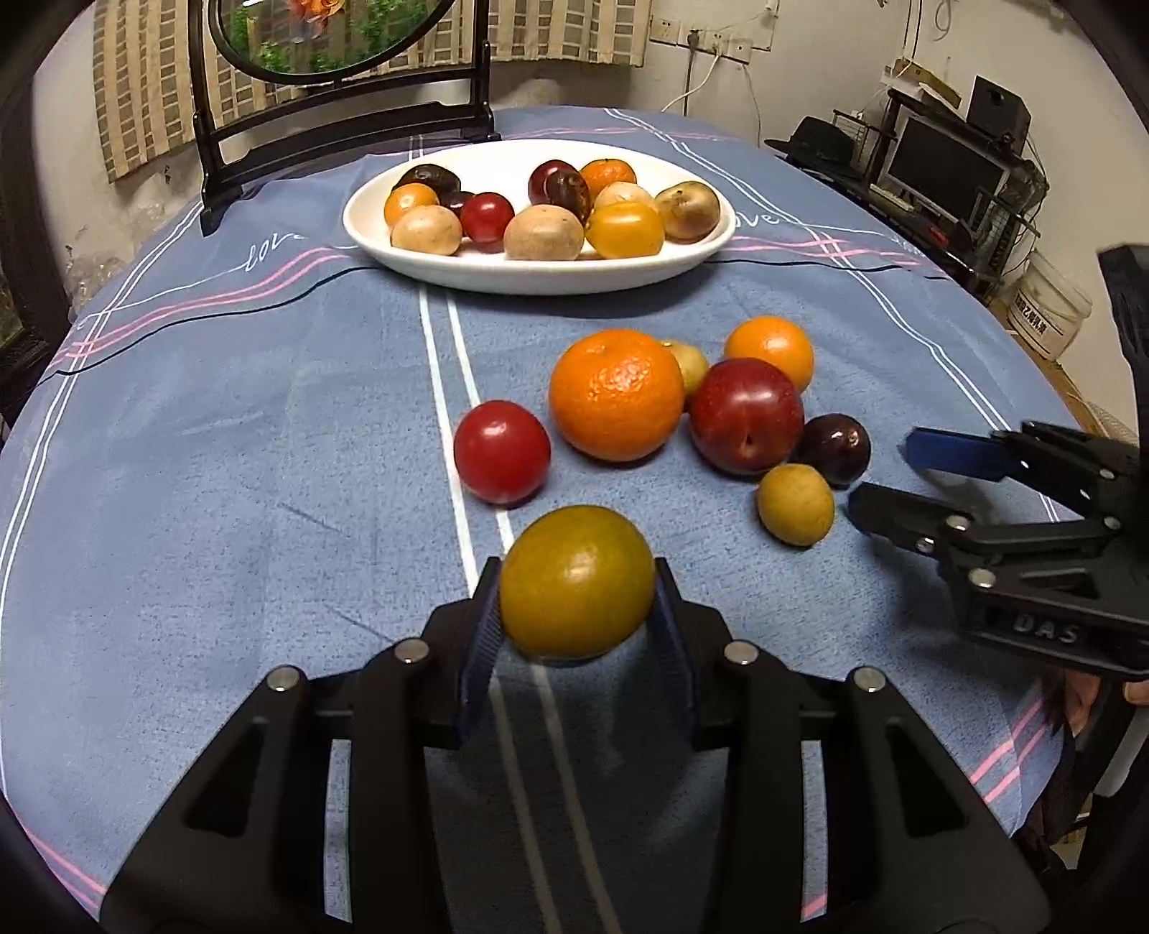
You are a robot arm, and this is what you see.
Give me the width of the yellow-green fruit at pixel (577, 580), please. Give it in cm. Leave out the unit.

3.7

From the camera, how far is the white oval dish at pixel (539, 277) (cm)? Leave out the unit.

18.0

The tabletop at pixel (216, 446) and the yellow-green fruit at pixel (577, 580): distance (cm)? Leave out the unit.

16.5

